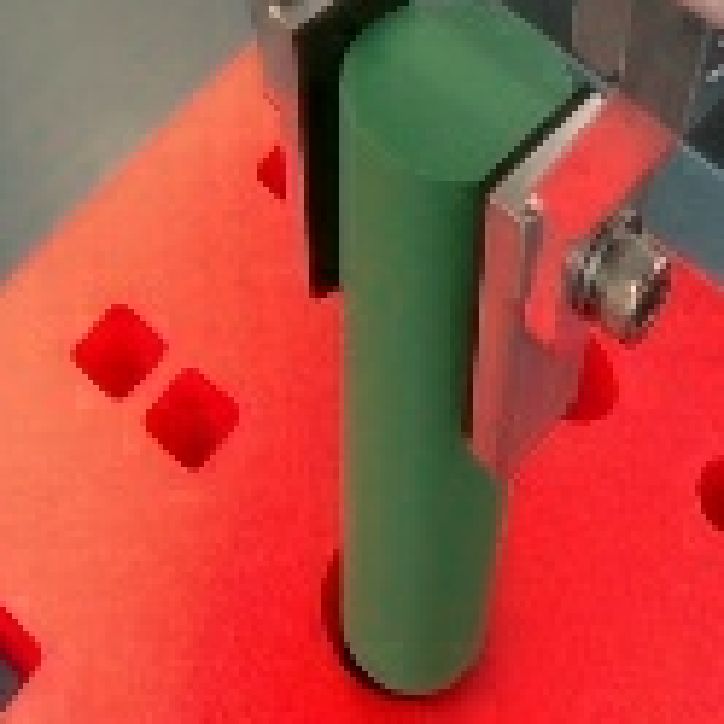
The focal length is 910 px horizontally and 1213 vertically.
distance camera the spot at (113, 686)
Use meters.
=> 0.193 m
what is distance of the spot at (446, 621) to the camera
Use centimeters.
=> 17.3 cm
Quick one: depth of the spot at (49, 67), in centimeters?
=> 35.7 cm
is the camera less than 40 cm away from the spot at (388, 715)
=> yes
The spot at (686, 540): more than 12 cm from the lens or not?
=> yes
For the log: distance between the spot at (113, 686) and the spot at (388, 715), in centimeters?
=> 5.9 cm
